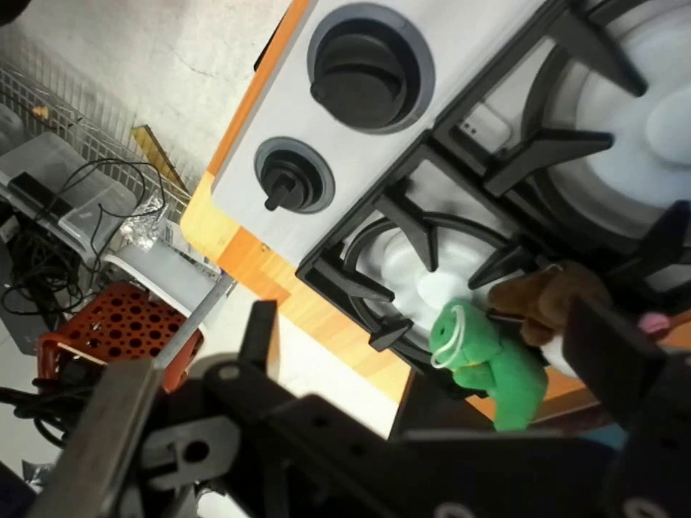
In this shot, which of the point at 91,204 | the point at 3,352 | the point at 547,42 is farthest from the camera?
the point at 3,352

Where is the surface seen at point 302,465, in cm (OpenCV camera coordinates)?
(-0.7, 3.4, 8.6)

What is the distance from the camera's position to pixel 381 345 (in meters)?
0.327

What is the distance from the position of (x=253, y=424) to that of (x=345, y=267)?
8.21 inches

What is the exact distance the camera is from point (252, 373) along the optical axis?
0.358 ft

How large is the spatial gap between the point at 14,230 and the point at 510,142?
1.102 metres

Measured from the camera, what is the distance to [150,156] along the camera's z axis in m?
1.199

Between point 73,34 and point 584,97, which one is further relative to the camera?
point 73,34

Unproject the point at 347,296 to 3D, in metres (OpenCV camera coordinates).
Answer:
(0.001, 0.023, 0.326)

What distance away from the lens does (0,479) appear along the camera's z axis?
67.0 cm

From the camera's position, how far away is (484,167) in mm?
229

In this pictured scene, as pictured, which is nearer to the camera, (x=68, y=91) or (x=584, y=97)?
(x=584, y=97)

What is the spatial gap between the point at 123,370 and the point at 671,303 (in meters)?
0.230

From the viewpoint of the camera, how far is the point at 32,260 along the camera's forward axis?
1045mm

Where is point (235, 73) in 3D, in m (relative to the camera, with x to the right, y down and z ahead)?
(-0.205, -0.346, 0.982)

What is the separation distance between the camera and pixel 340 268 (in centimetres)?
30.1

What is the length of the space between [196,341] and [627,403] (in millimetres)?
1089

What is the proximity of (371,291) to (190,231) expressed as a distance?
0.163m

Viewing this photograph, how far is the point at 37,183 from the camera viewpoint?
1.014 m

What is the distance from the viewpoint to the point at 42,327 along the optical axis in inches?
46.02

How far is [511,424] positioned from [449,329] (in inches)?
2.13

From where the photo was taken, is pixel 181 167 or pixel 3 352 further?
pixel 3 352

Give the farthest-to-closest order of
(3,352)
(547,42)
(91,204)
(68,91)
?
(3,352), (68,91), (91,204), (547,42)
